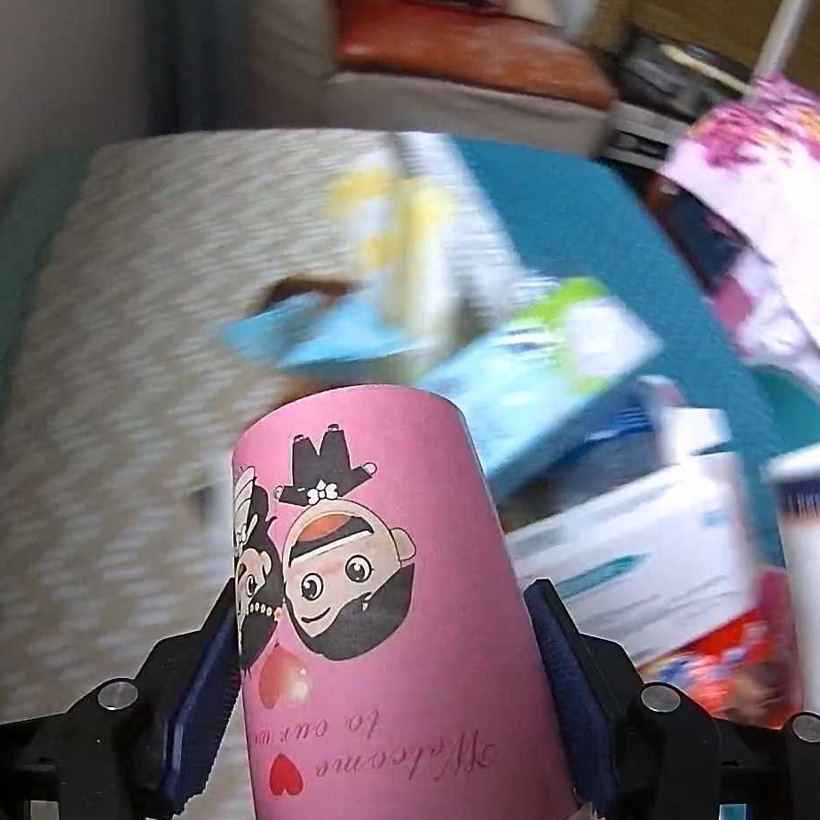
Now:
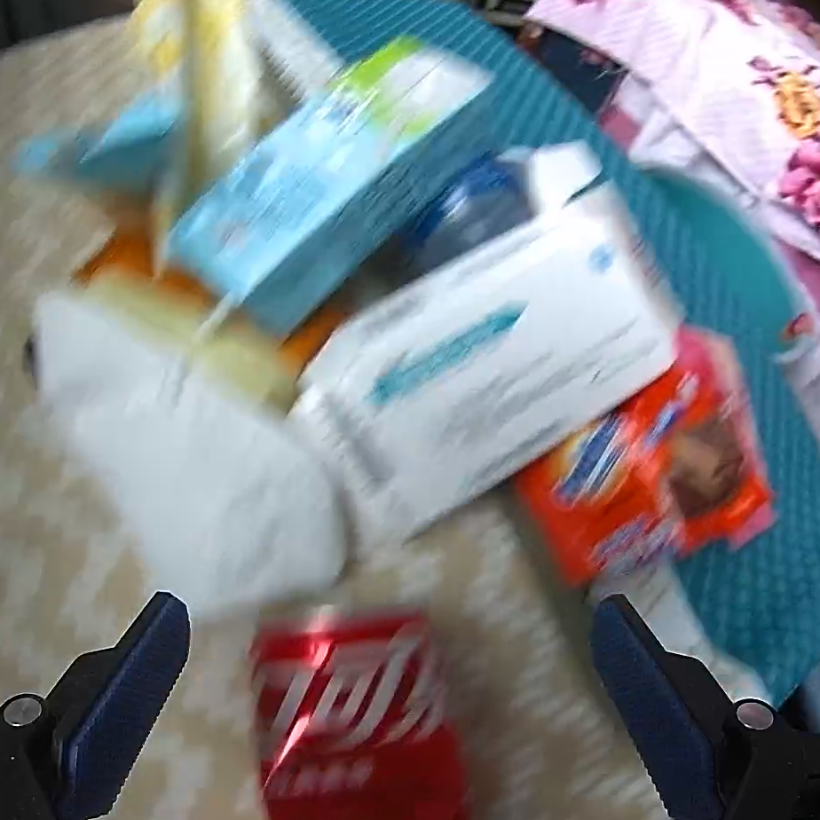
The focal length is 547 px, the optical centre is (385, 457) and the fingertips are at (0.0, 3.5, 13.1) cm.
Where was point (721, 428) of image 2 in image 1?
[771, 667]
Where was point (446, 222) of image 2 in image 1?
[590, 456]
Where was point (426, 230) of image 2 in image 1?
[572, 460]
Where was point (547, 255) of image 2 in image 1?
[669, 510]
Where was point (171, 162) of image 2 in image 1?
[371, 372]
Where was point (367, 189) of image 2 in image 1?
[539, 440]
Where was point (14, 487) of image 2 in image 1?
[167, 609]
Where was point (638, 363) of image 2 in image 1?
[717, 608]
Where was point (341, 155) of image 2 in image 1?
[519, 397]
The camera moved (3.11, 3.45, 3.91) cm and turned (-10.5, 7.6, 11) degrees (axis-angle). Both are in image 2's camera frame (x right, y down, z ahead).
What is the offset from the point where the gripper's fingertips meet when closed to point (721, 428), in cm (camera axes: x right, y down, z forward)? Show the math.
In image 1: (771, 667)
Lens distortion: too large to triangulate
Depth ≈ 17.7 cm
Right of the camera ≈ 12.6 cm
Down from the camera ≈ -1.1 cm
Offset = (right, down, depth) - fingertips = (12.6, -1.1, 17.7) - (0.0, 3.5, 13.1) = (12.6, -4.6, 4.6) cm
Would the fingertips close on that exact spot? no
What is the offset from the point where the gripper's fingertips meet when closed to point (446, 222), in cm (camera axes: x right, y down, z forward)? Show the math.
In image 1: (590, 456)
Lens distortion: too large to triangulate
Depth ≈ 20.0 cm
Right of the camera ≈ 2.4 cm
Down from the camera ≈ -9.2 cm
Offset = (right, down, depth) - fingertips = (2.4, -9.2, 20.0) - (0.0, 3.5, 13.1) = (2.4, -12.7, 6.9) cm
Would the fingertips close on that exact spot? no
